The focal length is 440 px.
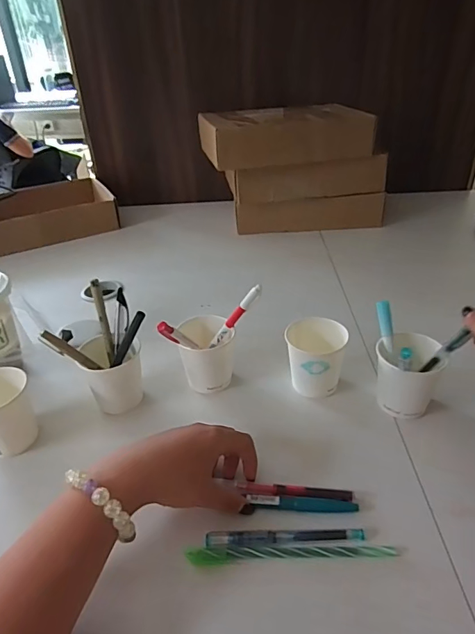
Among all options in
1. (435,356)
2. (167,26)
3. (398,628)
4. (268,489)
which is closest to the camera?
(398,628)

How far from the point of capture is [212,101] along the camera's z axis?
3.150 feet

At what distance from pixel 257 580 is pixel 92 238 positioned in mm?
790

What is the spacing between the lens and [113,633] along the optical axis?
31.8 cm

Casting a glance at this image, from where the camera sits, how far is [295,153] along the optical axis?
78.9cm

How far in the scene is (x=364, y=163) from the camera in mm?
809

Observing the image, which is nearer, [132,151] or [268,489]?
[268,489]

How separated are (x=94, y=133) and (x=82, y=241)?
9.87 inches

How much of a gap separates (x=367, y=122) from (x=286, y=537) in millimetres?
704

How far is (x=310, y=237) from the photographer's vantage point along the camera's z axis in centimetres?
89.2

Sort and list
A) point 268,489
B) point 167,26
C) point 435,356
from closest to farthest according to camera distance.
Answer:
point 268,489, point 435,356, point 167,26

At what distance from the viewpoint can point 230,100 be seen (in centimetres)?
95.4

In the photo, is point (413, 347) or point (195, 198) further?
point (195, 198)

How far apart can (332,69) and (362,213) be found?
0.309m

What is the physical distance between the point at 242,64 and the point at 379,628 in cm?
95.9

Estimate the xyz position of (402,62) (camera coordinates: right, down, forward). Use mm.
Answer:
(342, -527, 917)

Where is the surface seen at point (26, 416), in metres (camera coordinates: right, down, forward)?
(-0.230, 0.108, 0.482)

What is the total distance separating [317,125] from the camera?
0.785m

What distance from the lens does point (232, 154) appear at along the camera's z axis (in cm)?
77.3

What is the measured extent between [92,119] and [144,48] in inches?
7.31

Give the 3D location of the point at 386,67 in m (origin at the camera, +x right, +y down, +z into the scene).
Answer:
(0.310, -0.519, 0.921)

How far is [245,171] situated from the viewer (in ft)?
2.657

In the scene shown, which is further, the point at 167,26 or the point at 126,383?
the point at 167,26
